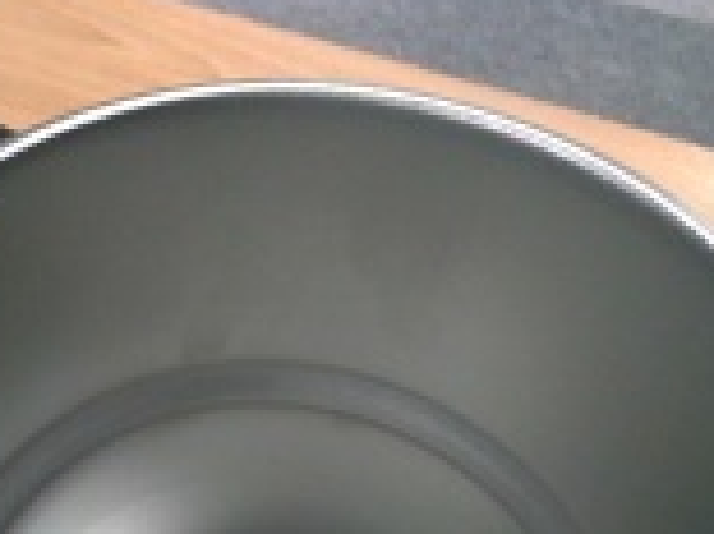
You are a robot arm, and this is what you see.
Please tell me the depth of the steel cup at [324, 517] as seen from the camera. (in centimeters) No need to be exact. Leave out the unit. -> 12
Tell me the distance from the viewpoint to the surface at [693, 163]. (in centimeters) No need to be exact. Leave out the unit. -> 38
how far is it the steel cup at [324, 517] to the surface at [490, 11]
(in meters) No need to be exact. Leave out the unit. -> 1.70
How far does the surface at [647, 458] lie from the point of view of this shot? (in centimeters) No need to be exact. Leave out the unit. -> 10
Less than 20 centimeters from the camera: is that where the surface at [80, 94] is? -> No
